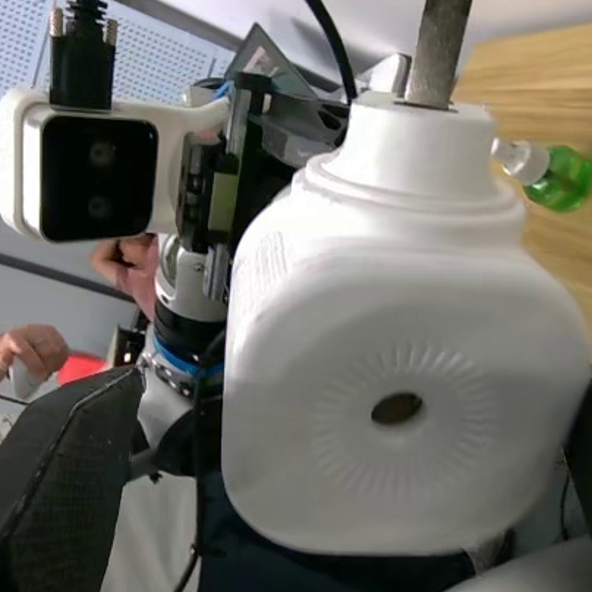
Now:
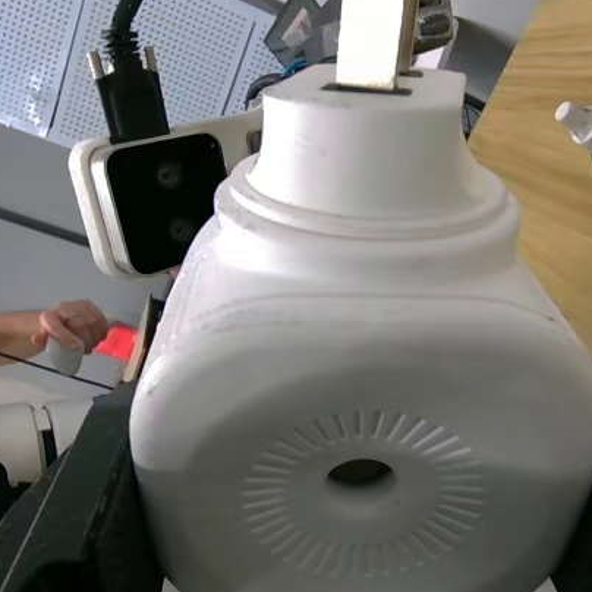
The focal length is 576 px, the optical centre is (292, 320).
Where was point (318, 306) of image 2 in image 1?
moved
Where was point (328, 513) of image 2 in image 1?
moved
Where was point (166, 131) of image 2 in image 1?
moved
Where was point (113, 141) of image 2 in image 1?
moved
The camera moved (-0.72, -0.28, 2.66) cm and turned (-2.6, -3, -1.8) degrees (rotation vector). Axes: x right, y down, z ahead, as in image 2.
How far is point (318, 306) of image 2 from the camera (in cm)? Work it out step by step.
Same point in image 1: it moved, so can't triangulate
Depth by eye ≈ 6.0 cm
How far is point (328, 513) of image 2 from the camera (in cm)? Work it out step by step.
Same point in image 1: it moved, so can't triangulate
Depth by eye ≈ 7.3 cm
